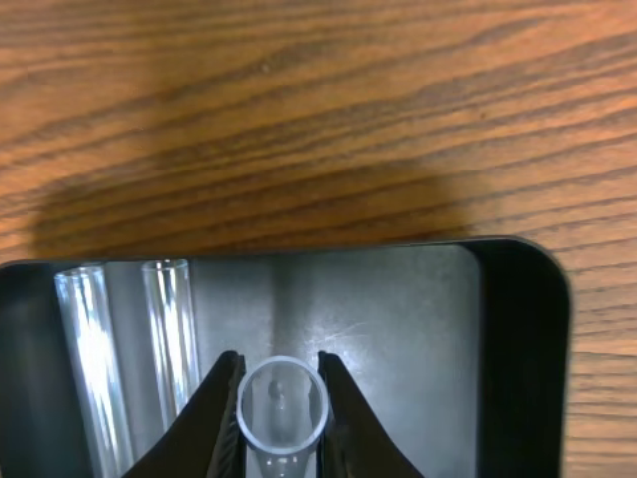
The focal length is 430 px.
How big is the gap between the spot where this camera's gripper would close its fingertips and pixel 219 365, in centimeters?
1.6

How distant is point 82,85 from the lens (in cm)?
16.0

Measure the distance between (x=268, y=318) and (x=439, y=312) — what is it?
6.7 cm

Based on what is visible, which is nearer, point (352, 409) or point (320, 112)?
point (352, 409)

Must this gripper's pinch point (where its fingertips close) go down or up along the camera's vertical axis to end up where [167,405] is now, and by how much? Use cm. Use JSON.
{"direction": "down", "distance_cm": 4.0}

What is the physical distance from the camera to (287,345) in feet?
0.569

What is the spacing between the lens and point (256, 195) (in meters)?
0.168

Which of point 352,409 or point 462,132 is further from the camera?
point 462,132

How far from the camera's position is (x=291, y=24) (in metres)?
0.159

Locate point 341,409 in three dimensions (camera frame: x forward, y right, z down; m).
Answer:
(0.075, 0.004, 0.029)

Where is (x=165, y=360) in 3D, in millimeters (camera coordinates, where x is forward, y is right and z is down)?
(174, -63, 50)

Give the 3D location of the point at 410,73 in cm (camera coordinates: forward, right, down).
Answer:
(16.2, 3.3, -6.1)

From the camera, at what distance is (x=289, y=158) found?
0.544 feet

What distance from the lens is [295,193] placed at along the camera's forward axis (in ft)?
0.551

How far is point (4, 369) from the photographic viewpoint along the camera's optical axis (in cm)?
13.9

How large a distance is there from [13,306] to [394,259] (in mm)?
139

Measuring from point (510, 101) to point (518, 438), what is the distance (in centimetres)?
12.0

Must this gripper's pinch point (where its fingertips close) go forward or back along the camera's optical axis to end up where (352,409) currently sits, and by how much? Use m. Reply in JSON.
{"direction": "back", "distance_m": 0.023}

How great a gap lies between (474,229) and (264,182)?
82 millimetres

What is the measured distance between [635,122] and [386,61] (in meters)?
0.093

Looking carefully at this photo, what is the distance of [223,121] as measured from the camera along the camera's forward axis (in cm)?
16.3

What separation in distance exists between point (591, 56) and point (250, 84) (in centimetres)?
12.3

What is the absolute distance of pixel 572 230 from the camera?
0.173m

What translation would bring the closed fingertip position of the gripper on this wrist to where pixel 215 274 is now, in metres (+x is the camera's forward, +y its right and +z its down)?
(0.070, -0.033, -0.016)
